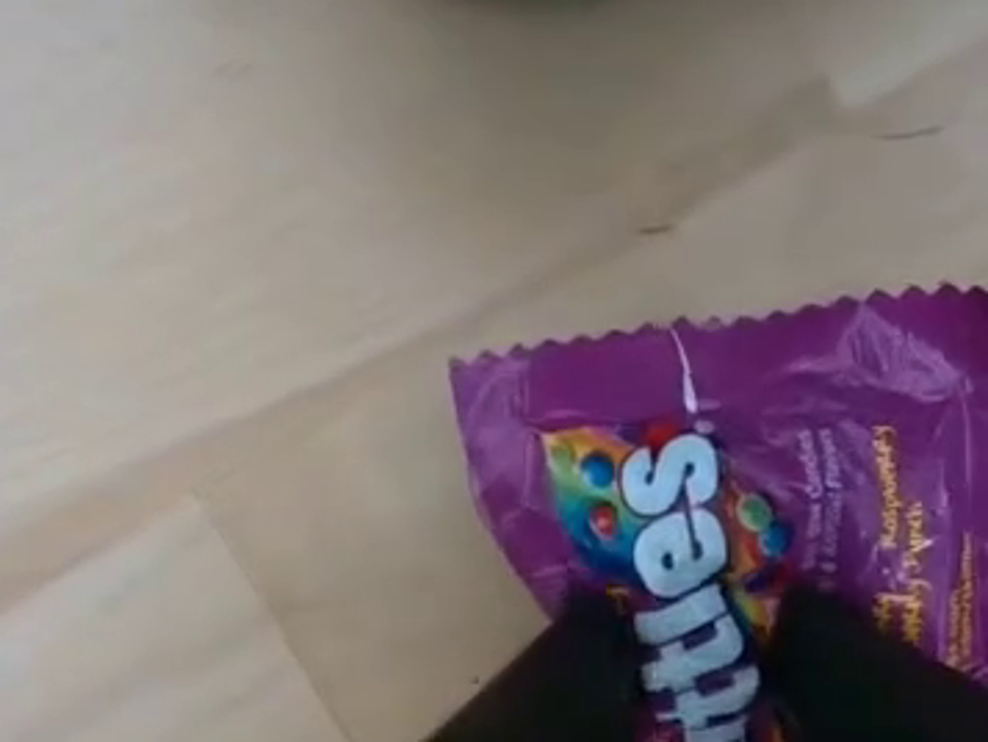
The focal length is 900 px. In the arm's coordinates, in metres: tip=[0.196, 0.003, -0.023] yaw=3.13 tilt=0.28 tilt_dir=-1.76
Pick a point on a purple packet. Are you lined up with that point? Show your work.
Purple packet: pixel (792, 574)
Where the gripper would land: (702, 639)
Error right in the image ≈ 0.008 m
Error up in the image ≈ 0.010 m
Image right, in the arm's axes = (cos(yaw), sin(yaw)) = (cos(3.13), sin(3.13)) = (-1.000, 0.012)
Image up, in the arm's axes = (-sin(yaw), cos(yaw)) = (-0.012, -1.000)
Move = error right × image right + error up × image up = 0.008 × (-1.000, 0.012) + 0.010 × (-0.012, -1.000) = (-0.008, -0.010) m
Target = tip + move = (0.196, 0.003) + (-0.008, -0.010) = (0.188, -0.007) m
Distance to move = √((-0.008)² + (-0.010)²) = 0.013 m
Lined up (within 0.02 m)? 0.013 < 0.02, so yes
